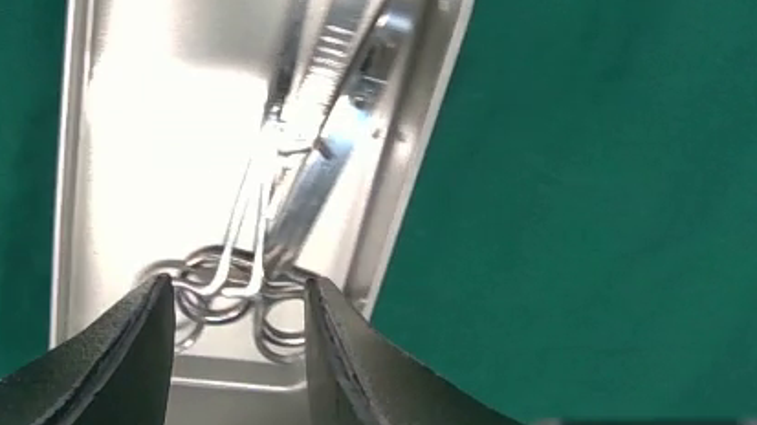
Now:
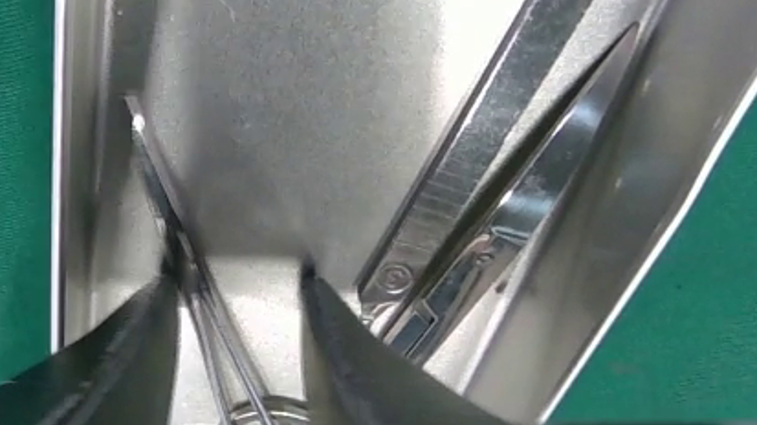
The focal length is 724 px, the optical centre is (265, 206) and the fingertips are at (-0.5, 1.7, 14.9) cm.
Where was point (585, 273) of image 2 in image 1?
[426, 96]
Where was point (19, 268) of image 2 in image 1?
[27, 123]
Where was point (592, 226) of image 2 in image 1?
[430, 55]
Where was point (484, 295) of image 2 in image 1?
[365, 143]
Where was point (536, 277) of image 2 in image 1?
[399, 119]
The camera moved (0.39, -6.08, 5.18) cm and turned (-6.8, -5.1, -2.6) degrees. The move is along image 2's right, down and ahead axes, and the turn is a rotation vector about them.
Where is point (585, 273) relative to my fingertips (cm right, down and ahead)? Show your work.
In image 1: (426, 96)
Lens distortion: small
Corrected for the turn = (426, 96) rotated by (6.8, 5.1, 2.6) degrees = (507, 11)
Disparity in y = 11 - 273 = -262 px
Pixels from centre = 11 - 206 = -195 px
Depth = (focal length * move down - pixels from centre * move ahead) / disparity = (724 * (-6.08) - (-195) * 5.18) / (-262) = (-4401.92 - (-1010.1)) / (-262) = -3391.82 / (-262) = 12.9 cm
Right of the camera = (x - centre x) * depth / focal length = (585 - 265) * 12.9 / 724 = 5.7 cm
Down from the camera = (y - centre y) * depth / focal length = (273 - 206) * 12.9 / 724 = 1.2 cm
From the fingertips = (right, down, depth) - fingertips = (5.7, 1.2, 12.9) - (-0.5, 1.7, 14.9) = (6.2, -0.5, -2.0) cm
Between the fingers? no
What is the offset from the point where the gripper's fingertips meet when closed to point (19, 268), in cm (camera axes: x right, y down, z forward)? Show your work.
In image 1: (27, 123)
Lens distortion: small
Corrected for the turn = (27, 123) rotated by (6.8, 5.1, 2.6) degrees = (98, 28)
Disparity in y = 28 - 268 = -240 px
Pixels from centre = 28 - 206 = -178 px
Depth = (focal length * move down - pixels from centre * move ahead) / disparity = (724 * (-6.08) - (-178) * 5.18) / (-240) = (-4401.92 - (-922.04)) / (-240) = -3479.88 / (-240) = 14.5 cm
Right of the camera = (x - centre x) * depth / focal length = (19 - 265) * 14.5 / 724 = -4.9 cm
Down from the camera = (y - centre y) * depth / focal length = (268 - 206) * 14.5 / 724 = 1.2 cm
From the fingertips = (right, down, depth) - fingertips = (-4.9, 1.2, 14.5) - (-0.5, 1.7, 14.9) = (-4.4, -0.5, -0.4) cm
Between the fingers? maybe
